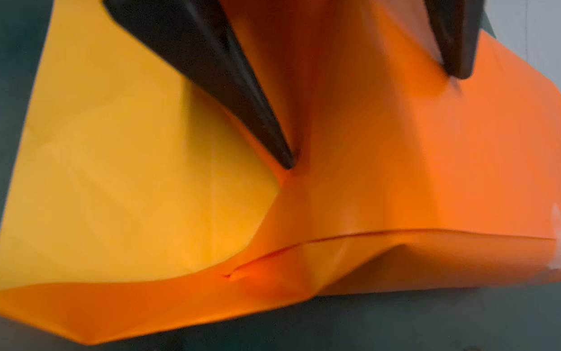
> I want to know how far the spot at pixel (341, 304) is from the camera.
15.5 cm
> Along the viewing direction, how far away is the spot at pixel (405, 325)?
17.1 cm
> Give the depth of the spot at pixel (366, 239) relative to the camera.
8.6 cm
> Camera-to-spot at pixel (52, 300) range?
10.1 cm
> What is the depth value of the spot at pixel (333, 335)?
14.5 cm
